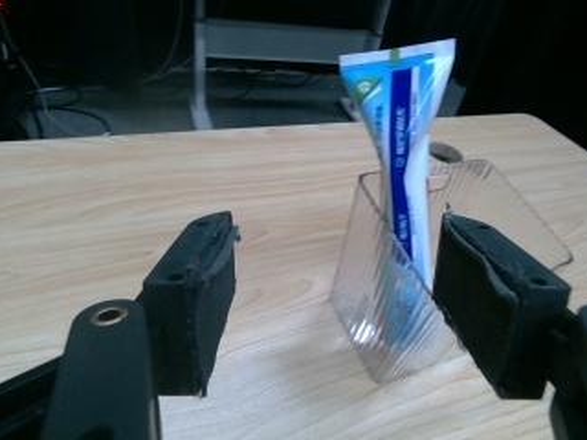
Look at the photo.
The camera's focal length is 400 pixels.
The distance separating the holder at [404, 303] and the point at [199, 136] is roughly 323 mm.
The camera's distance to the point at [525, 420] comes out to 267 mm.
The 3D distance between the point at [173, 17] and the point at [88, 180] comes to 1556 mm.
Seen from the camera, the point at [173, 17] lies further off than the holder at [404, 303] by about 1447 mm.
Comparing the point at [276, 43] and the point at [17, 156], the smaller distance from the camera belongs to the point at [17, 156].
The depth at the point at [88, 180] is 372 mm.
